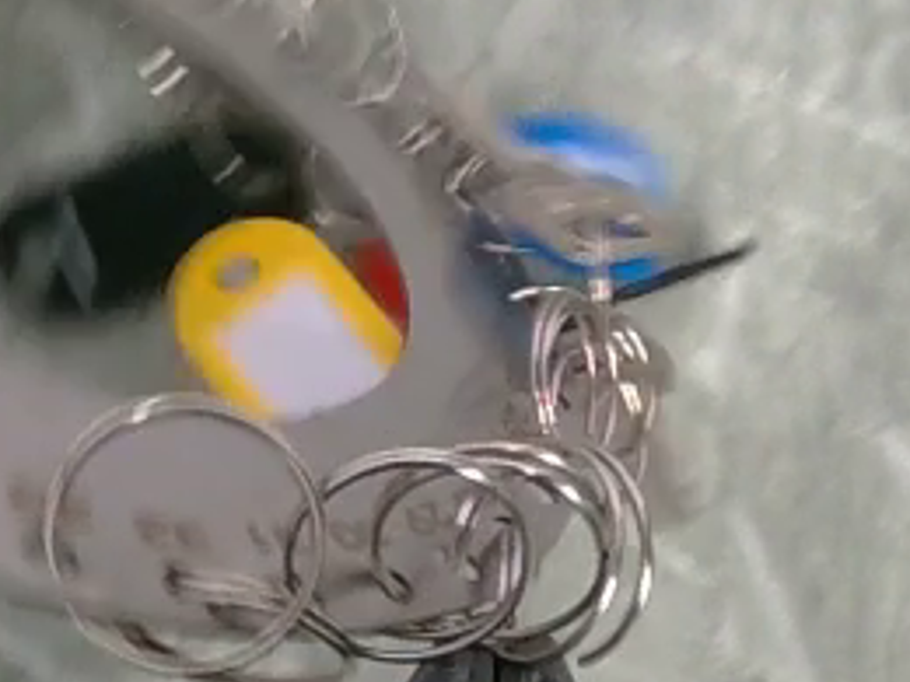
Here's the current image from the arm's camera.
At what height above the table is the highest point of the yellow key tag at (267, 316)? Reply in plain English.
Its top is 3.8 centimetres up.
